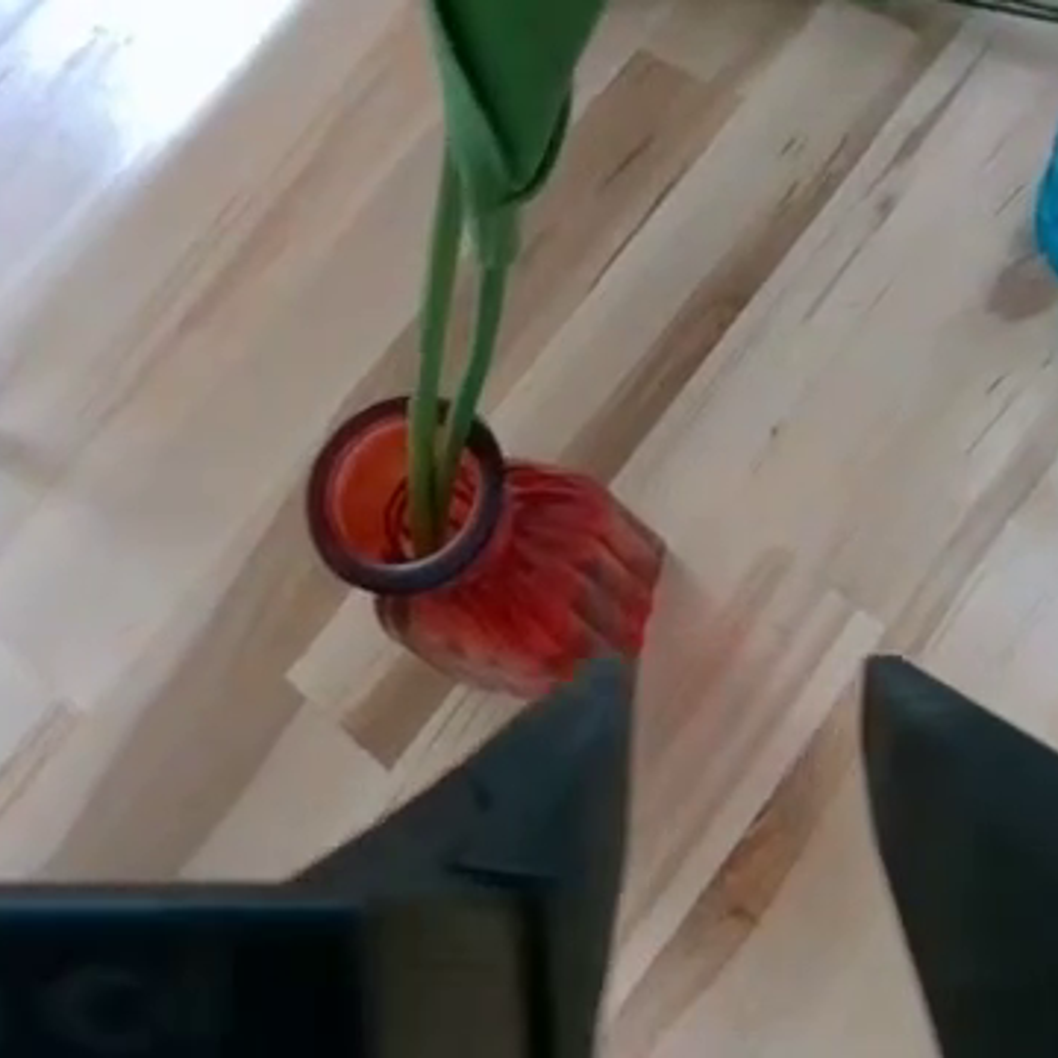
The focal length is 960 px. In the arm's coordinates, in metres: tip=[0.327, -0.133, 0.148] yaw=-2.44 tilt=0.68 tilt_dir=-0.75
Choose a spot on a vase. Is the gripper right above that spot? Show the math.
Vase: at (474, 559)
Where the gripper would land: (769, 790)
Gap right in the image ≈ -0.050 m
Gap up in the image ≈ 0.033 m
Image right, in the arm's axes = (cos(yaw), sin(yaw)) = (cos(-2.44), sin(-2.44)) = (-0.764, -0.645)
Image up, in the arm's axes = (-sin(yaw), cos(yaw)) = (0.645, -0.764)
Move = gap right · image right + gap up · image up = -0.050 · (-0.764, -0.645) + 0.033 · (0.645, -0.764) = (0.059, 0.007) m
Goal = tip + move = (0.327, -0.133) + (0.059, 0.007) = (0.386, -0.126) m
Length of the move = √(0.059² + 0.007²) = 0.059 m
Lined up (within 0.02 m)? 0.059 ≥ 0.02, so no
